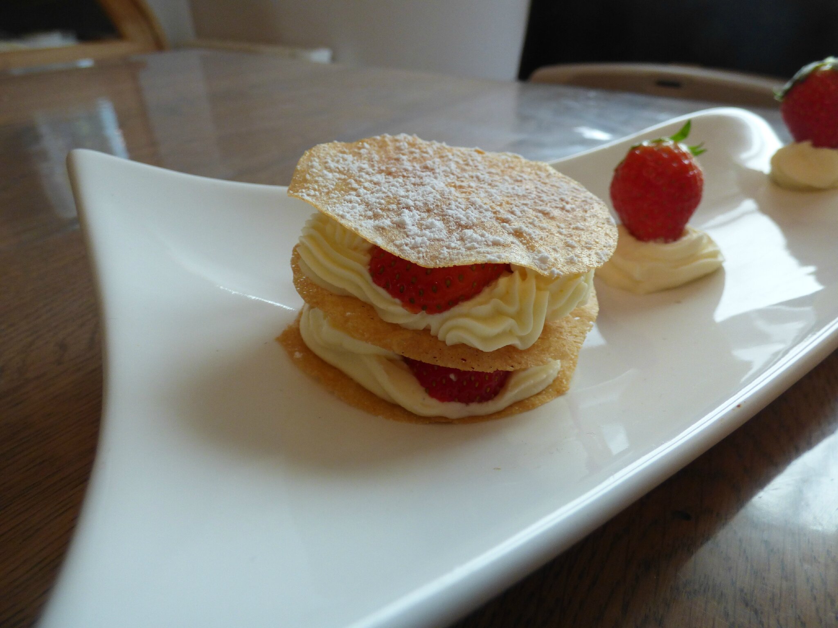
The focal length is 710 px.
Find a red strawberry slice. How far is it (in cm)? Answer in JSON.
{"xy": [430, 281], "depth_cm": 17.1}
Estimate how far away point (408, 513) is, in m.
0.145
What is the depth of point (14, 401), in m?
0.177
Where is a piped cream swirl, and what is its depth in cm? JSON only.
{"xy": [458, 323], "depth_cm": 17.1}
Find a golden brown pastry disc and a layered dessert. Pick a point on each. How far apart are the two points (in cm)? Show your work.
Golden brown pastry disc: at (457, 204), depth ≈ 18.0 cm
Layered dessert: at (443, 278), depth ≈ 17.1 cm
Difference across the image ≈ 1.9 cm
Depth difference = 18.0 − 17.1 = 0.9 cm
Total distance = √(difference across the image² + depth difference²) = √(1.9² + 0.9²) = 2.1 cm
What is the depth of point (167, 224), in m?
0.211
